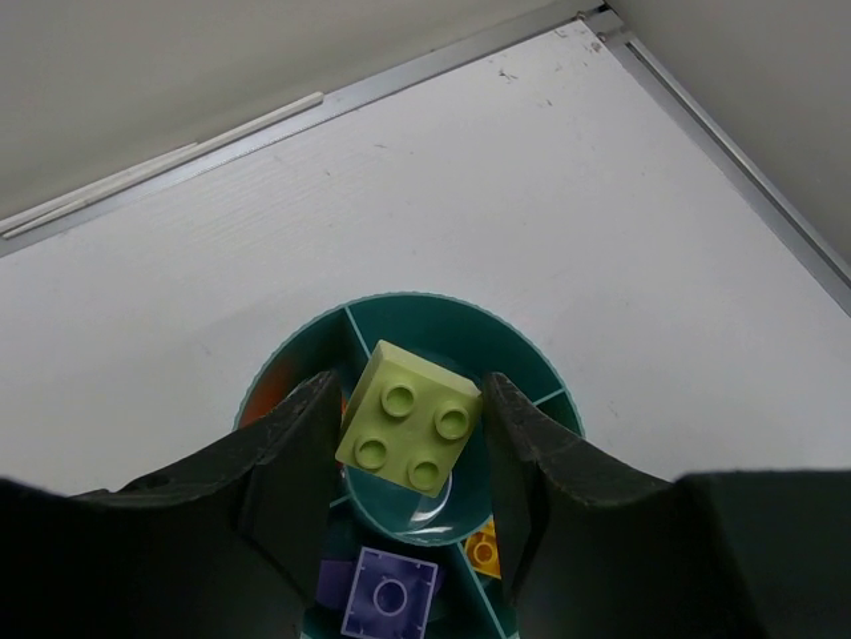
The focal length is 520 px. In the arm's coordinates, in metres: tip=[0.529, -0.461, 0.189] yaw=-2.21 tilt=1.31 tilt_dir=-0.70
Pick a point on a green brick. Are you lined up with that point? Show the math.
Green brick: at (412, 412)
Spot straight below the gripper: (408, 383)
Offset right in the image: about -0.001 m
Offset up in the image: about -0.012 m
Image right, in the arm's axes = (cos(yaw), sin(yaw)) = (cos(-2.21), sin(-2.21)) = (-0.597, -0.803)
Image up, in the arm's axes = (-sin(yaw), cos(yaw)) = (0.803, -0.597)
Move = offset right * image right + offset up * image up = -0.001 * (-0.597, -0.803) + (-0.012) * (0.803, -0.597) = (-0.009, 0.008) m
New position = tip + move = (0.529, -0.461) + (-0.009, 0.008) = (0.520, -0.453) m
Length of the move = sqrt((-0.009)^2 + 0.008^2) = 0.012 m
Lined up (within 0.02 m)? 0.012 < 0.02, so yes
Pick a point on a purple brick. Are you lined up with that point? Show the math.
Purple brick: at (388, 606)
Spot straight below the gripper: (408, 383)
Offset right in the image: about 0.006 m (measured parallel to the ground, though from here the point appears left of the landing spot)
Offset up in the image: about -0.064 m
Image right, in the arm's axes = (cos(yaw), sin(yaw)) = (cos(-2.21), sin(-2.21)) = (-0.597, -0.803)
Image up, in the arm's axes = (-sin(yaw), cos(yaw)) = (0.803, -0.597)
Move = offset right * image right + offset up * image up = 0.006 * (-0.597, -0.803) + (-0.064) * (0.803, -0.597) = (-0.055, 0.033) m
New position = tip + move = (0.529, -0.461) + (-0.055, 0.033) = (0.474, -0.428) m
Length of the move = sqrt((-0.055)^2 + 0.033^2) = 0.064 m
Lined up (within 0.02 m)? 0.064 >= 0.02, so no
